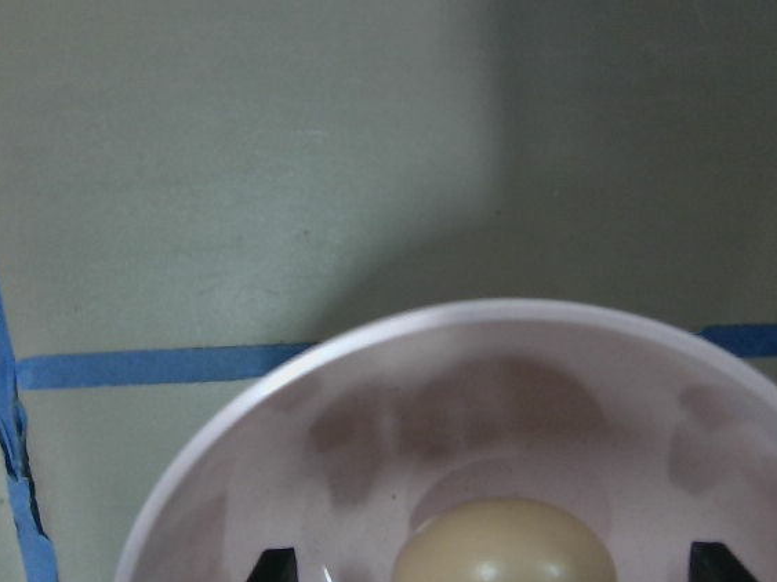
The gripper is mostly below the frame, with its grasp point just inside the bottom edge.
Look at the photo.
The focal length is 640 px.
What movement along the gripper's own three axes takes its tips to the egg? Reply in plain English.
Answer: For the tool tip to get to the egg, move it 3 mm right, 1 mm down and 6 mm back.
